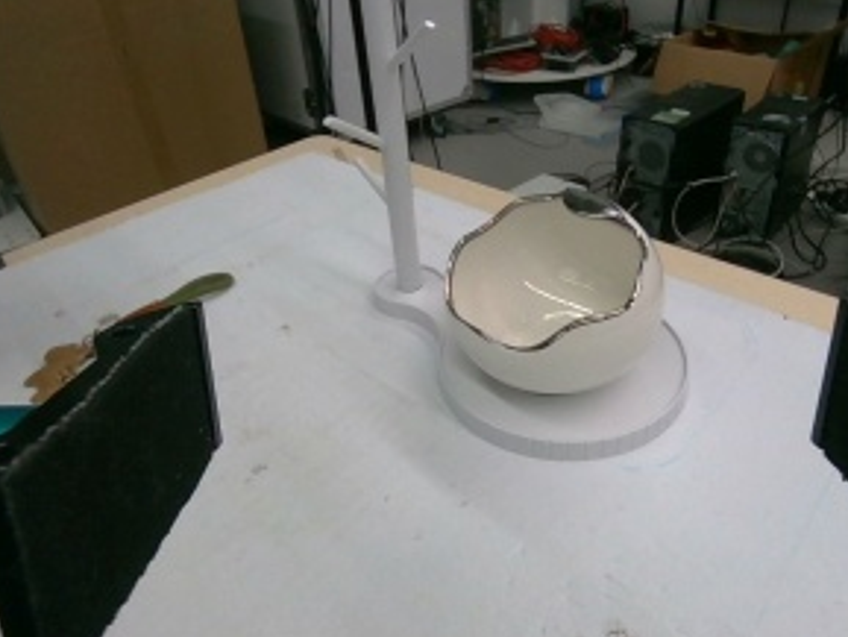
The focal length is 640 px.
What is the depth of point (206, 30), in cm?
199.1
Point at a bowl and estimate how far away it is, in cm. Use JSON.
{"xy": [556, 268], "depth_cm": 42.3}
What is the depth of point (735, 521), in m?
0.33
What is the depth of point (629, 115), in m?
1.80
